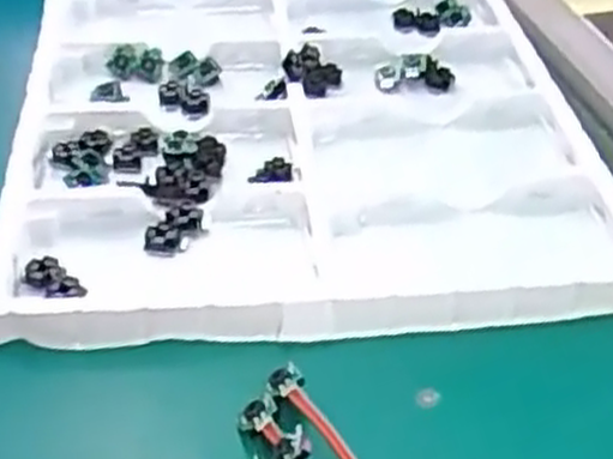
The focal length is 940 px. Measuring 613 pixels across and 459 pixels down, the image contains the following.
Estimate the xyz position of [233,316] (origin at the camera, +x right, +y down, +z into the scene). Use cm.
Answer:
(-2.9, 3.5, 37.9)

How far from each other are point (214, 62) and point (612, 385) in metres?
0.277

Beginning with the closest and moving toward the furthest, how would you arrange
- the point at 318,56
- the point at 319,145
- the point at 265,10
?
the point at 319,145
the point at 318,56
the point at 265,10

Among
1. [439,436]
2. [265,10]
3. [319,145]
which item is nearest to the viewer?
[439,436]

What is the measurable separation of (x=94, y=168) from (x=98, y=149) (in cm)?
2.0

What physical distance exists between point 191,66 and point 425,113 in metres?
0.135

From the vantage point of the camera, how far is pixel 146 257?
1.384 ft

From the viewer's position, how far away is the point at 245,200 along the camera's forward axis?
0.441m

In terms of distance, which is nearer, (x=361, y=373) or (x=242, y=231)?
(x=361, y=373)

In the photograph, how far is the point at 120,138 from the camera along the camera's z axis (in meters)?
0.476

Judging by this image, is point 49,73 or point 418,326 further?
point 49,73

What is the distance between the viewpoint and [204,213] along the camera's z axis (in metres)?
0.438

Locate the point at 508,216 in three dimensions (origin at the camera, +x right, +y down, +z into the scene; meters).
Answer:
(0.096, -0.007, 0.452)

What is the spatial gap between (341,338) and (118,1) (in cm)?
30.2

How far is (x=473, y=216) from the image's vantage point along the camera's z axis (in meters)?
0.452

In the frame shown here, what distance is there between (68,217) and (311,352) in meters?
0.130

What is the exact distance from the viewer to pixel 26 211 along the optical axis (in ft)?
1.380

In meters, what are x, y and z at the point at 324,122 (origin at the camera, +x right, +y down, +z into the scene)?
(0.009, -0.057, 0.494)

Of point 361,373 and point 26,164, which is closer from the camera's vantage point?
point 361,373

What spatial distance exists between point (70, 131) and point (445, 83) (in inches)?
8.38

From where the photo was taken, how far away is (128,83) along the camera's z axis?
1.706 feet

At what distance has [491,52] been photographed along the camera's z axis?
0.548m

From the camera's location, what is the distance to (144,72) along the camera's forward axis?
1.726ft
